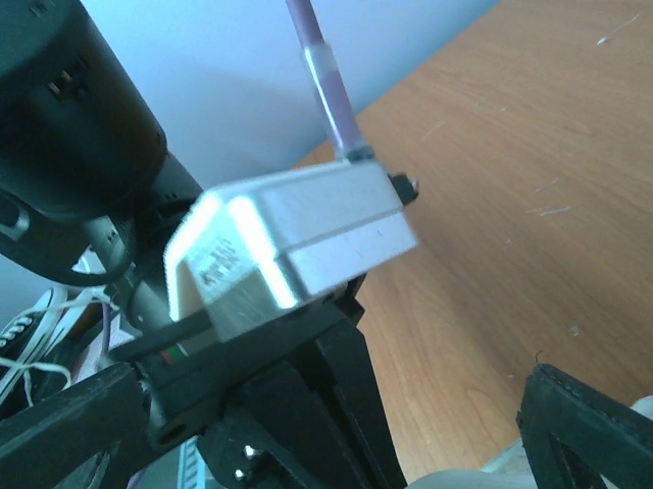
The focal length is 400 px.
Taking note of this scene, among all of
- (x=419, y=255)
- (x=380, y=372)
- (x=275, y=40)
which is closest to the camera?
(x=380, y=372)

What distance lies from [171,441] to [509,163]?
1.192 feet

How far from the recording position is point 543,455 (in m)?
0.083

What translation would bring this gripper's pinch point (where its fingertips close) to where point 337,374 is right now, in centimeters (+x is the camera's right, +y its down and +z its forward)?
(0.2, 0.8, 3.4)

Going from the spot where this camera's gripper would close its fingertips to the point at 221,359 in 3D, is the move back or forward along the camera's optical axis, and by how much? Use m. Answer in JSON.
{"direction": "forward", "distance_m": 0.021}

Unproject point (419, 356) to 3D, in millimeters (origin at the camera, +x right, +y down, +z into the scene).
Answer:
(73, 88, 313)

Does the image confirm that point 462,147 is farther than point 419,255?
Yes

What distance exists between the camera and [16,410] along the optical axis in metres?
0.661

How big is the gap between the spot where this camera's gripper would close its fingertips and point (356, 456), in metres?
0.044

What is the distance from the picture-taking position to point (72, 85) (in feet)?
0.367

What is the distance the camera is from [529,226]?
12.62 inches

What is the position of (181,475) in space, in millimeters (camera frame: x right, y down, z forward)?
(-145, 231, 394)

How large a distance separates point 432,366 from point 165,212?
0.226 metres

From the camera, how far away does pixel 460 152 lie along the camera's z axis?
42.4cm

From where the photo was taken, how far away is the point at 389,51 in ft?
2.028

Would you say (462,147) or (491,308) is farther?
(462,147)

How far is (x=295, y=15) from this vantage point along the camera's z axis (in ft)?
0.390

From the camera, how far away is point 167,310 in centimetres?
14.3

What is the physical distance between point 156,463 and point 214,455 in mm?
362

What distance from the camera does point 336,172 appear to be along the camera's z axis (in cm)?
8.5

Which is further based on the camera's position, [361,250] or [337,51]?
[337,51]

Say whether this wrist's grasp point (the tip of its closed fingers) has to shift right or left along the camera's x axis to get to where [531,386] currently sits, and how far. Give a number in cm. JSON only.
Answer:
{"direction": "right", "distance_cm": 4.4}

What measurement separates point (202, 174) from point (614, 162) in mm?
571

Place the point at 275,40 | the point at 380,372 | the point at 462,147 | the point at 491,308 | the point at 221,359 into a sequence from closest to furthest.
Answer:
1. the point at 221,359
2. the point at 491,308
3. the point at 380,372
4. the point at 462,147
5. the point at 275,40

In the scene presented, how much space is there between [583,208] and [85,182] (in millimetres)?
324

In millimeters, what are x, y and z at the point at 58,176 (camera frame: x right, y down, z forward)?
(-84, -21, 124)

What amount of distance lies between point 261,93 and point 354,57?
15.4 centimetres
